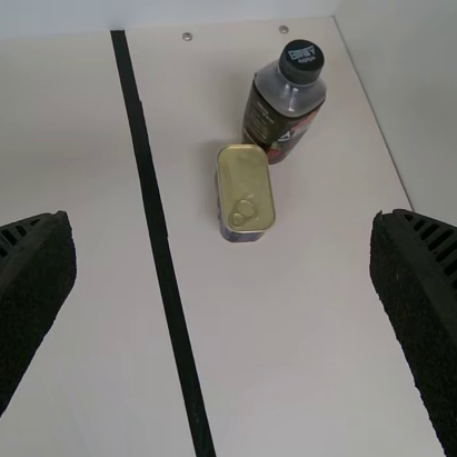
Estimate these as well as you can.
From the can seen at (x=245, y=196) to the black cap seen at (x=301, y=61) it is 149 mm.
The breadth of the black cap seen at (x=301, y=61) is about 39 mm.
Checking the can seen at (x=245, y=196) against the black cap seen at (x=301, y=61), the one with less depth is the black cap.
